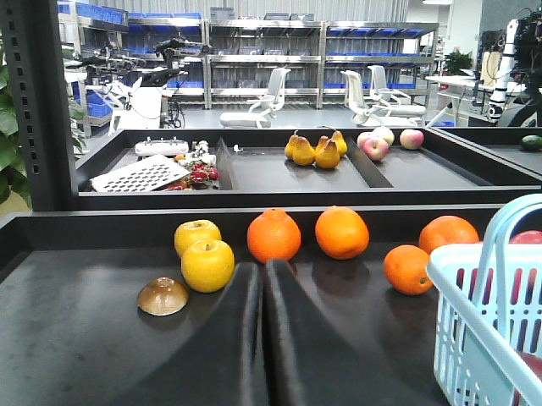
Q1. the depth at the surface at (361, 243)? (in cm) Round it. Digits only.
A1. 72

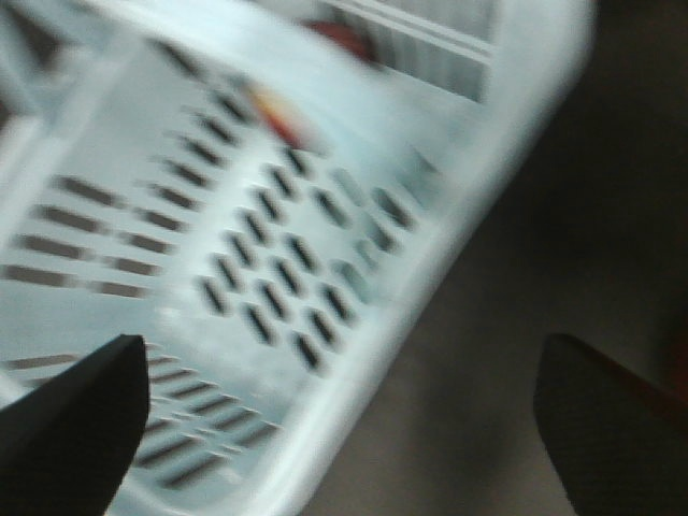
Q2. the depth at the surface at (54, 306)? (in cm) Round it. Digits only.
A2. 29

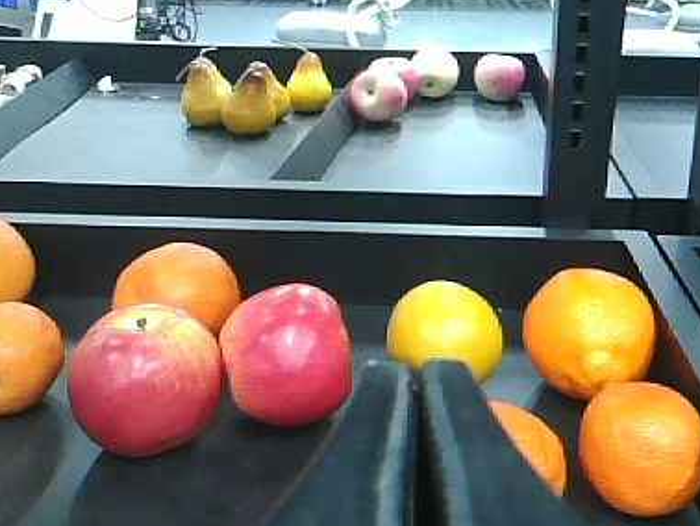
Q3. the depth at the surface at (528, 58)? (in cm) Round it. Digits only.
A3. 151

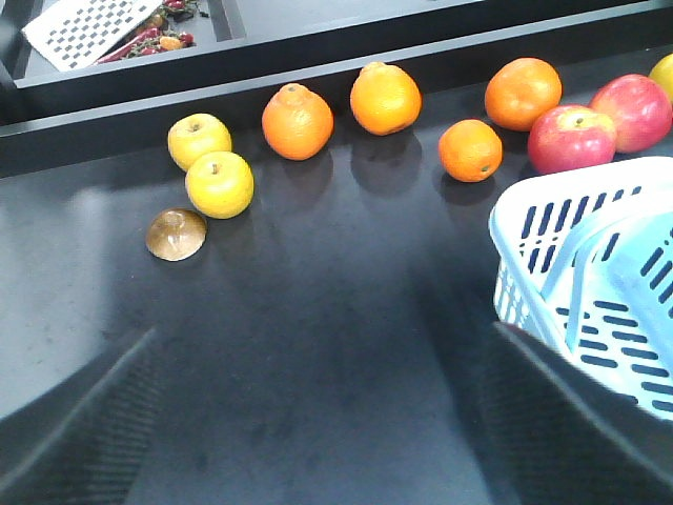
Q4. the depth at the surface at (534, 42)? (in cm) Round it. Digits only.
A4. 76

